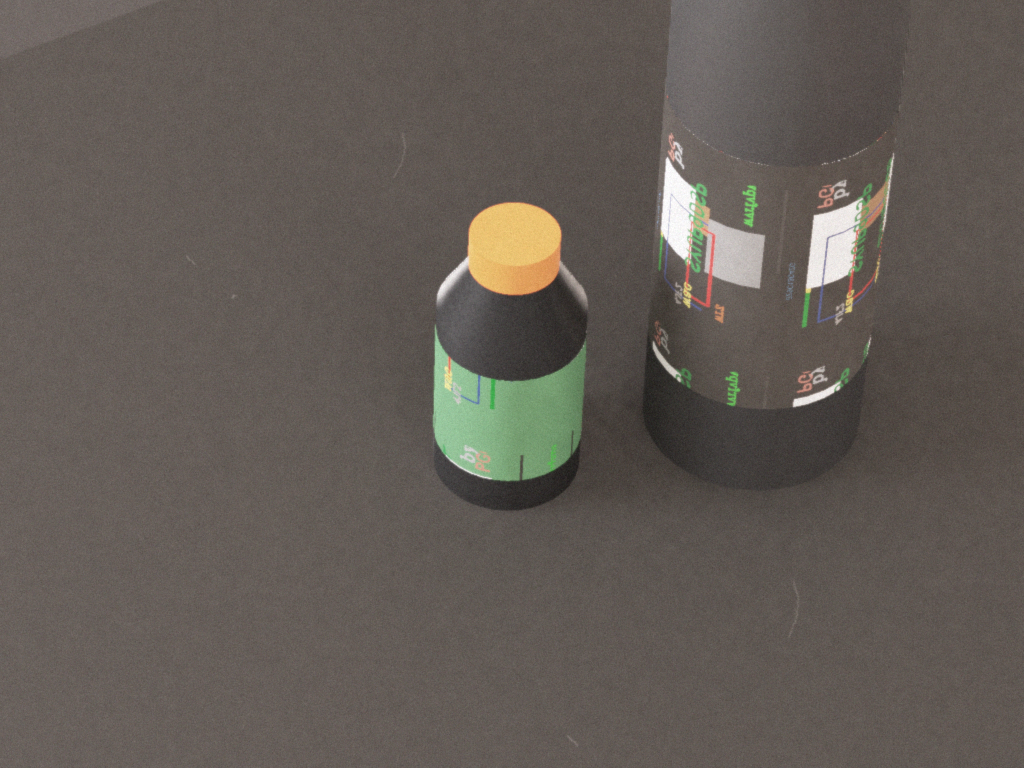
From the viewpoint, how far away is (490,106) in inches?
60.61

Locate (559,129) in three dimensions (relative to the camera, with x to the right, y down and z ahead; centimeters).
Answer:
(1.8, -9.5, 153.1)

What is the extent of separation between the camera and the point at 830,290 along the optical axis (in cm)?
134.3

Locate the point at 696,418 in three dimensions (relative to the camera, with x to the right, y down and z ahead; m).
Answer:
(0.063, 0.012, 1.389)

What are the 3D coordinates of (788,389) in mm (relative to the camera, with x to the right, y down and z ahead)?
(93, 2, 1370)

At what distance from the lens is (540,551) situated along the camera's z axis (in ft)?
4.533

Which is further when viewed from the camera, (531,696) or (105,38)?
(105,38)

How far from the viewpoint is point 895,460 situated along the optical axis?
1.416 metres

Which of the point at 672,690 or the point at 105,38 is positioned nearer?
the point at 672,690

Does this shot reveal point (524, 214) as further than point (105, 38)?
No

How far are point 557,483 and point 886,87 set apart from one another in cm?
19.3

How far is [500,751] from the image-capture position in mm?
1320

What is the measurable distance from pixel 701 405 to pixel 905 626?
10.1cm

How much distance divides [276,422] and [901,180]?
10.28 inches

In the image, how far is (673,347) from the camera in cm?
137.7

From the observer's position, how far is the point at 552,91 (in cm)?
154.6

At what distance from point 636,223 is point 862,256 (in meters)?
0.169

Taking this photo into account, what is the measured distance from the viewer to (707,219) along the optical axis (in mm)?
1325

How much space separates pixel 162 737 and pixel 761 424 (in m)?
0.229

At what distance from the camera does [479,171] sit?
4.967 ft

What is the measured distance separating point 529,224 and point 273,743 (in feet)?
0.618
